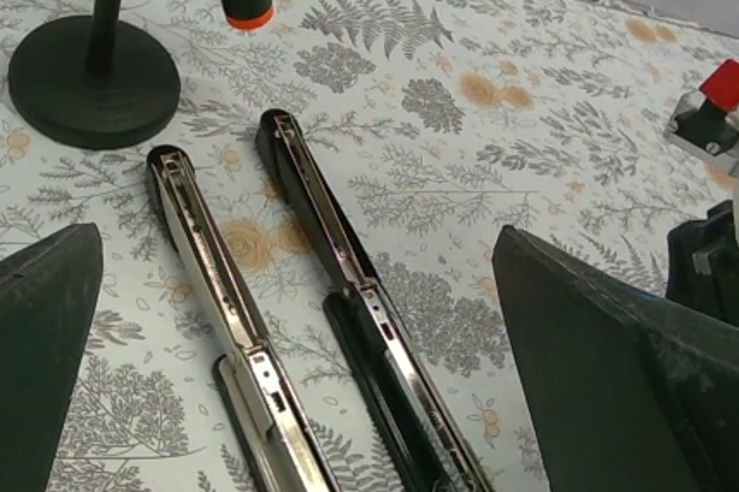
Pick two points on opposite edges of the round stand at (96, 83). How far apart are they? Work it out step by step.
Physical span: about 11.1 cm
Edge pixels: (11, 67), (178, 100)
Span in the image = sqrt((178 - 11)^2 + (100 - 67)^2) = 170 px
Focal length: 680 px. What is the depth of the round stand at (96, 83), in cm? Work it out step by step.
Distance from the camera = focal length * physical span / span in the image = 680 * 11.1 / 170 = 44.4 cm
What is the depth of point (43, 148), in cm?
43.1
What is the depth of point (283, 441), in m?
0.34
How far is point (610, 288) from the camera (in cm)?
10.4
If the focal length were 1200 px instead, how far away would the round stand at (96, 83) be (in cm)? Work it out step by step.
Distance from the camera = focal length * physical span / span in the image = 1200 * 11.1 / 170 = 78.4 cm
